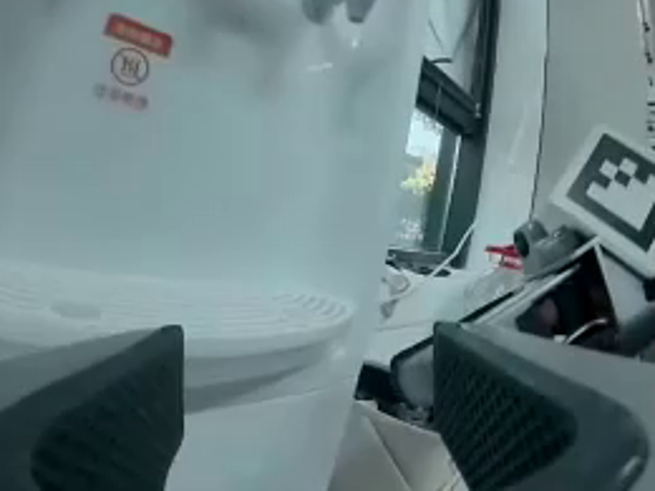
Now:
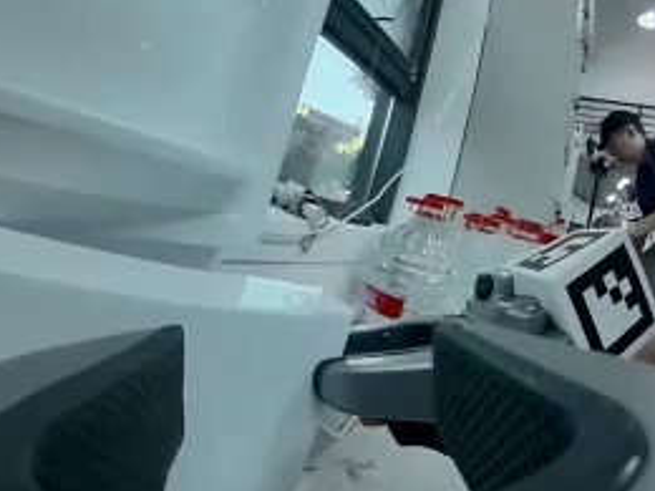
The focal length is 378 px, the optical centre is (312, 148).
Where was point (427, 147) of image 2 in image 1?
[500, 189]
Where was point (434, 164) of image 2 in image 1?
[510, 207]
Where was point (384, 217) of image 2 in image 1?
[461, 264]
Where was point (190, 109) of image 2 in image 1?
[287, 254]
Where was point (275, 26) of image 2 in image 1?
[364, 147]
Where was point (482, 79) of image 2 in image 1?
[549, 108]
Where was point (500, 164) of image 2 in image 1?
hidden
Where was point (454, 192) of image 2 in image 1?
hidden
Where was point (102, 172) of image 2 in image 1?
[222, 366]
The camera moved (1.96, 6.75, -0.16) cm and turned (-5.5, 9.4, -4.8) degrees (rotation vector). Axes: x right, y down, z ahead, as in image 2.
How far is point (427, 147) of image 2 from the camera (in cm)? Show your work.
In image 1: (500, 189)
Lens distortion: too large to triangulate
Depth by eye: about 166.9 cm
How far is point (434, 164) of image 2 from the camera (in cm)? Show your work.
In image 1: (510, 207)
Lens distortion: too large to triangulate
Depth by eye: about 162.8 cm
